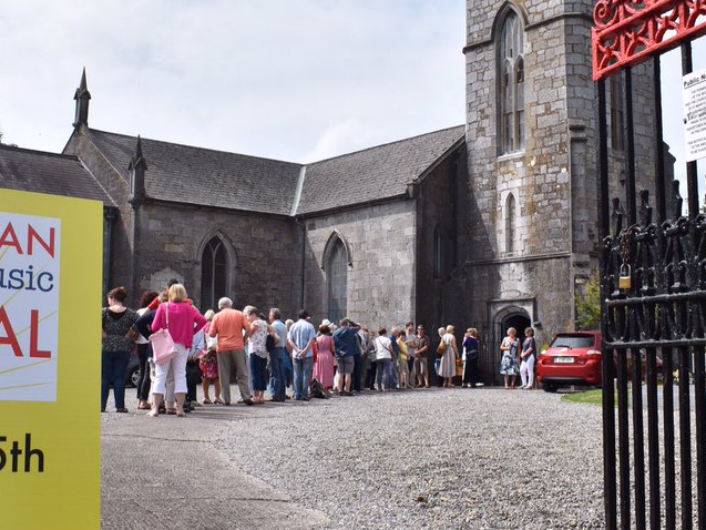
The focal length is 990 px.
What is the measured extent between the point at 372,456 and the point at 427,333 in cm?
2201

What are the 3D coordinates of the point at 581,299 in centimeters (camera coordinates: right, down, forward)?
(620, 94, 2710)

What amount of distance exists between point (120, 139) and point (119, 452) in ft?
94.1

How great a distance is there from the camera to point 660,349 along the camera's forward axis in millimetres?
5239

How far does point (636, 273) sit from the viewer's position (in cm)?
519

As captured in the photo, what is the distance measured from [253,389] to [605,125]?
37.8 ft

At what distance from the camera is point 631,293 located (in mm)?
5234

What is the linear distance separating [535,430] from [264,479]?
12.5ft

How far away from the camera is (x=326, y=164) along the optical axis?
3762cm

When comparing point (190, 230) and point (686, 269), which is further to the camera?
point (190, 230)

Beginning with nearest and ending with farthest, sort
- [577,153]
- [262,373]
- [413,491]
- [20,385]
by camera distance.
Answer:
1. [20,385]
2. [413,491]
3. [262,373]
4. [577,153]

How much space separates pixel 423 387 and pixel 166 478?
18.9 metres

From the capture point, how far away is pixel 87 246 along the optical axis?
323cm

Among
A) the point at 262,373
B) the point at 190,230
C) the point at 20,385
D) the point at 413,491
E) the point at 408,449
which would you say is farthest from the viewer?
the point at 190,230

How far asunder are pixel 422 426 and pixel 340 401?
5927 mm

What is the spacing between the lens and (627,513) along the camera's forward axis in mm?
5346

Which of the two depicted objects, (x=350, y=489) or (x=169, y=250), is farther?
(x=169, y=250)

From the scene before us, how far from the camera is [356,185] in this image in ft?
112

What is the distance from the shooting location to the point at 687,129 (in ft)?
15.9

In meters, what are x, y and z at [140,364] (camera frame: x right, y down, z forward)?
(-3.02, 1.40, 14.17)

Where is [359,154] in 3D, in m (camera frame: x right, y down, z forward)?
(0.24, -4.07, 36.52)

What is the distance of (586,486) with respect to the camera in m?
7.10
